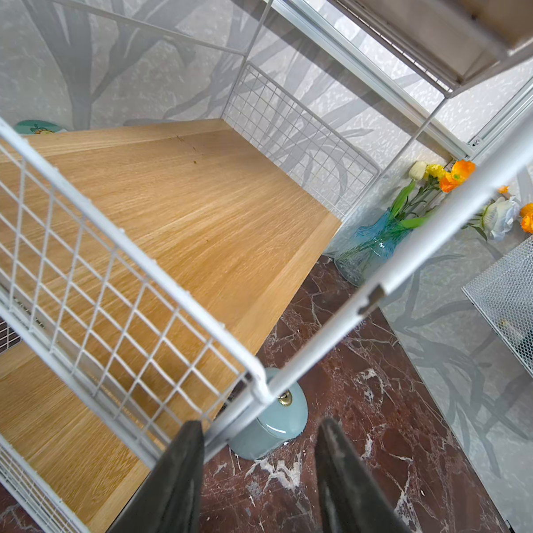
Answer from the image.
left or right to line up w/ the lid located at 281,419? Right.
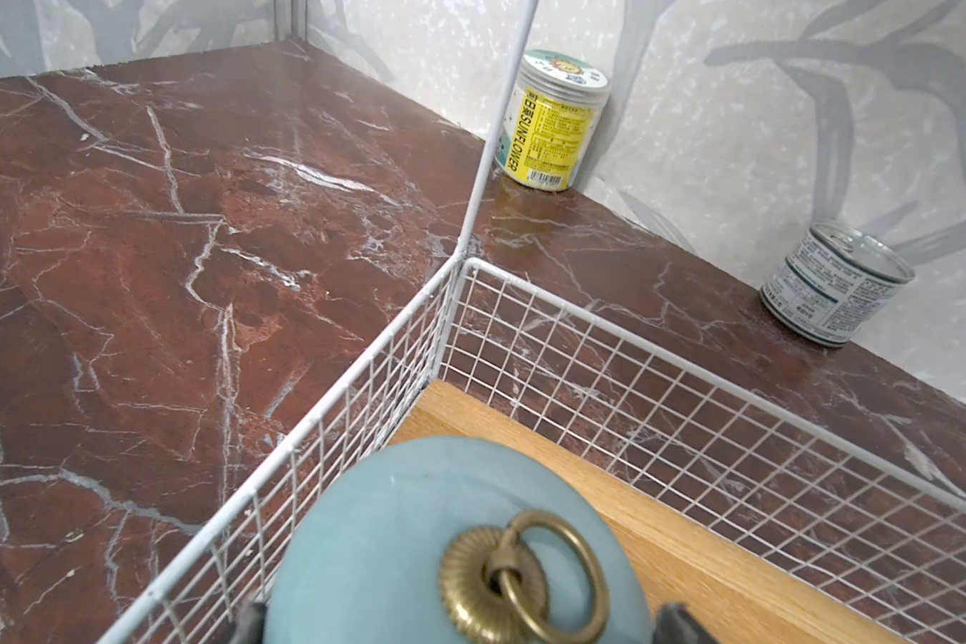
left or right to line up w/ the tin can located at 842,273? Right.
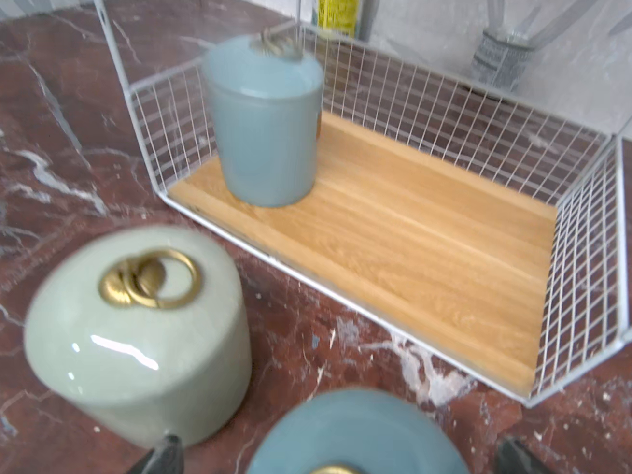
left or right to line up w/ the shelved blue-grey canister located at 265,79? Left.
